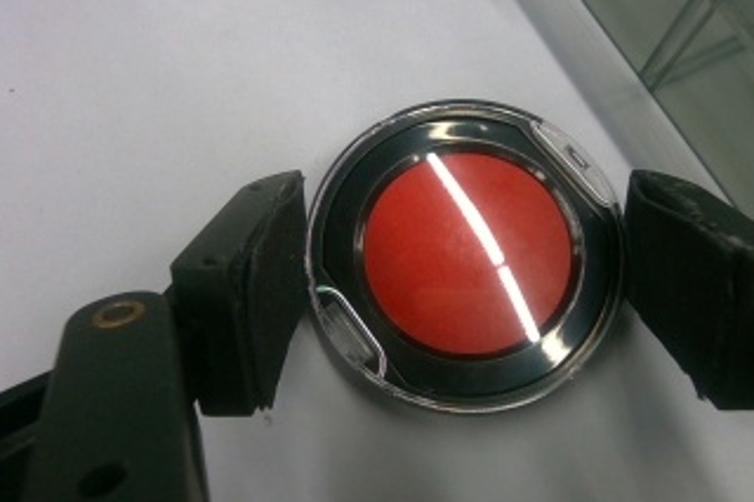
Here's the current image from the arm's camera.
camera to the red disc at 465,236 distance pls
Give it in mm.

93

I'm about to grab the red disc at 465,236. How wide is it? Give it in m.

0.037

